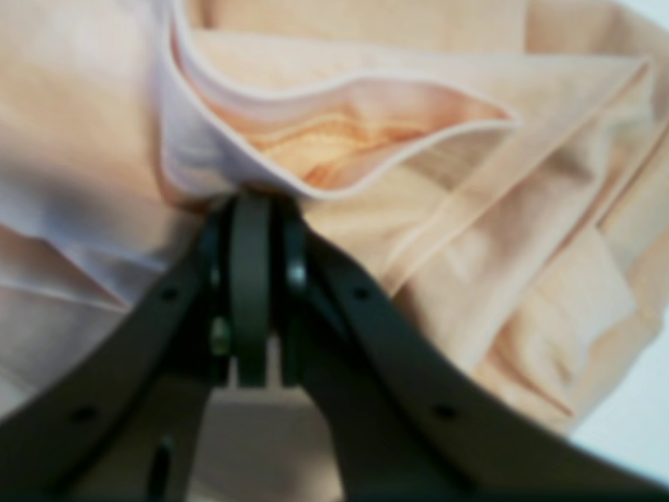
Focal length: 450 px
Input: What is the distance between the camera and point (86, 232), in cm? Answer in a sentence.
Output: Point (86, 232) has a depth from the camera of 10.3 cm.
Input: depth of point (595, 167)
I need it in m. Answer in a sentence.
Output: The depth of point (595, 167) is 0.141 m.
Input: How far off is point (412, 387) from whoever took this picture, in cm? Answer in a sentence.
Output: Relative to the camera, point (412, 387) sits at a depth of 6.4 cm.
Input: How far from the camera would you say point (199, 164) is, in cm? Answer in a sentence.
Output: Point (199, 164) sits 10.8 cm from the camera.
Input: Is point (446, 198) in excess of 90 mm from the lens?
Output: yes
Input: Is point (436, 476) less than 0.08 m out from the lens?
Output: yes
